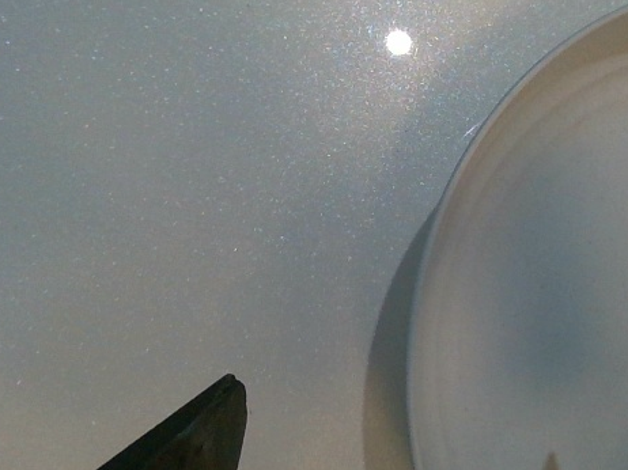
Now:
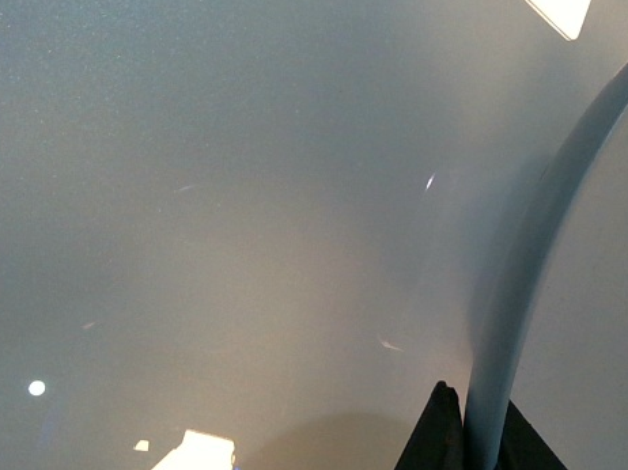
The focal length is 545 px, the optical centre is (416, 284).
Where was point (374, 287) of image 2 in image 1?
out of view
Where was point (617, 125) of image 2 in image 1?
moved
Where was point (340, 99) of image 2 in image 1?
out of view
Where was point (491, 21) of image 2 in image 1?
out of view
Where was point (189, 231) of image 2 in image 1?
out of view
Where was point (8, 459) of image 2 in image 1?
out of view
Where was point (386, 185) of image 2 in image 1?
out of view
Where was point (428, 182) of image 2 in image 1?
out of view
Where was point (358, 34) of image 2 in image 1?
out of view
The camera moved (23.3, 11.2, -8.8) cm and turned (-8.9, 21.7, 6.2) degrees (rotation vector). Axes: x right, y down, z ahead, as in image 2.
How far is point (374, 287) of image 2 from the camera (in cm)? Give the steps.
Match in image 1: out of view, so can't triangulate
Depth by eye ≈ 40.4 cm
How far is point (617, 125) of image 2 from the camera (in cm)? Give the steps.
Match in image 1: it moved, so can't triangulate
Depth by eye ≈ 8.1 cm
